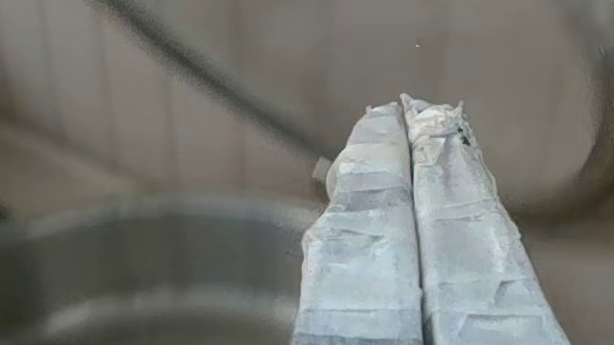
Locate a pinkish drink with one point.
I can't find the pinkish drink in this picture.
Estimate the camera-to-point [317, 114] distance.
The depth is 17.3 inches.
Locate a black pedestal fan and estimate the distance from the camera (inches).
I can't answer that: there isn't a black pedestal fan in the photo.
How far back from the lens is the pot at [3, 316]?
15.5 inches.
